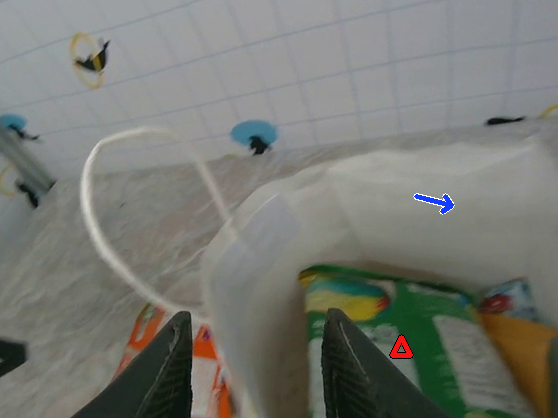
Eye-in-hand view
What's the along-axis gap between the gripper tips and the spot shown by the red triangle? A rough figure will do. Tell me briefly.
The spot shown by the red triangle is 4 inches ahead.
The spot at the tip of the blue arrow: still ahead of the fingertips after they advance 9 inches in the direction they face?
no
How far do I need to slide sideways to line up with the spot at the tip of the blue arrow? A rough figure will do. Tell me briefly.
Estimate: 5 inches right.
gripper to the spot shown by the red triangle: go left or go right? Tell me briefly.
Going by the photo, right.
